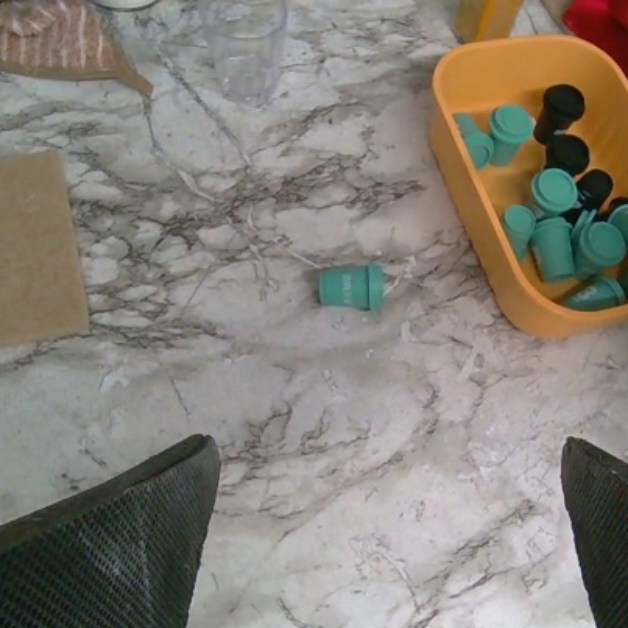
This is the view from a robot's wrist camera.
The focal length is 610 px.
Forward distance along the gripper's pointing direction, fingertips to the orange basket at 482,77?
16.6 in

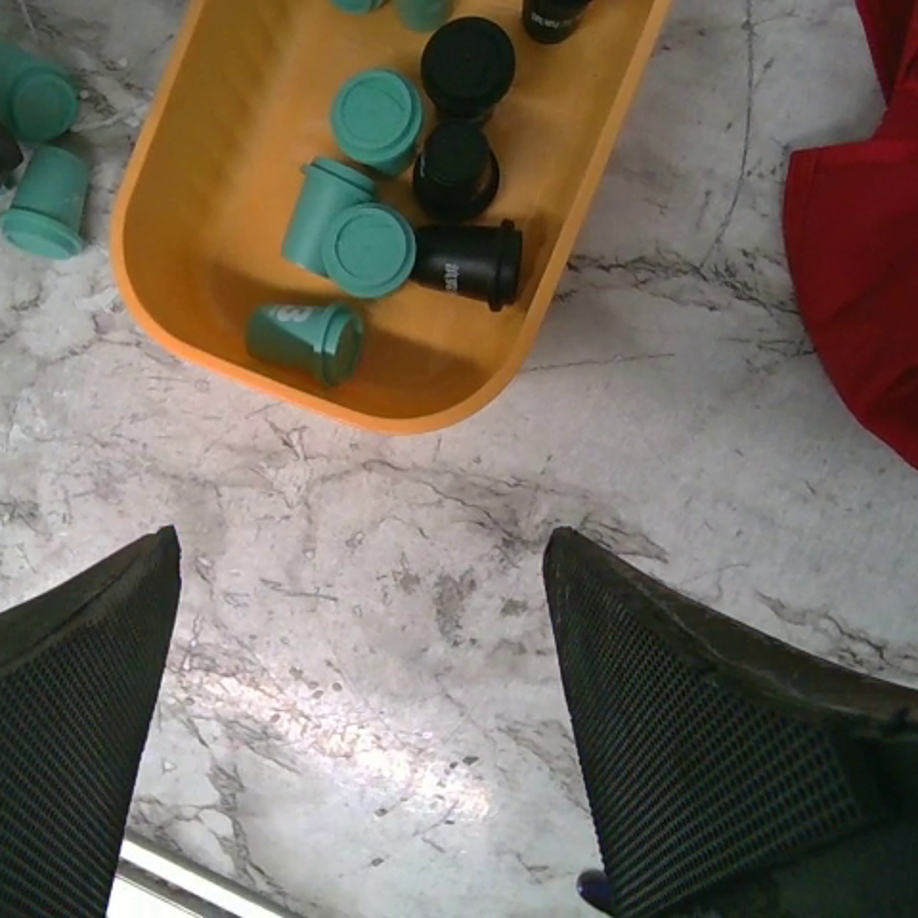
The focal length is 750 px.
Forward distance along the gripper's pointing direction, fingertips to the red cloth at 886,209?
7.0 in

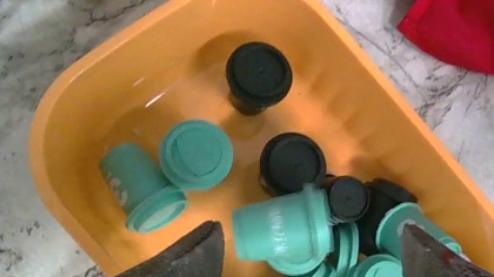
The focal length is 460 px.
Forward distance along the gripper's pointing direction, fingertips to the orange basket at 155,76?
4.9 in

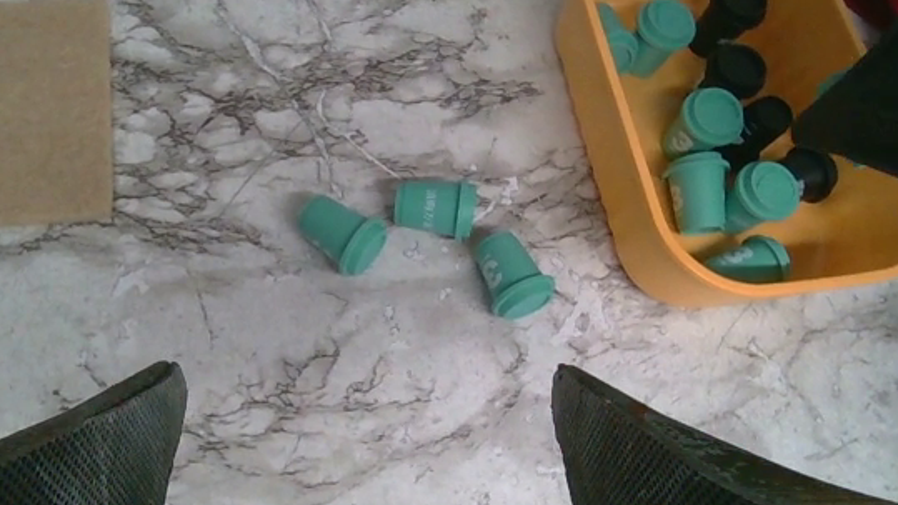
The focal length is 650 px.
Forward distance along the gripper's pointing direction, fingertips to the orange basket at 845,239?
7.6 in

